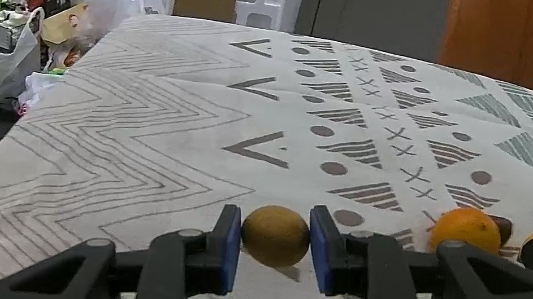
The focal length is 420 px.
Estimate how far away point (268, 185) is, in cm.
25.8
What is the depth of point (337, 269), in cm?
9.9
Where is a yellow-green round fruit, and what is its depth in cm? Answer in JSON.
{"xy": [274, 232], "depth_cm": 13.1}
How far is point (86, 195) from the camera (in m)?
0.220
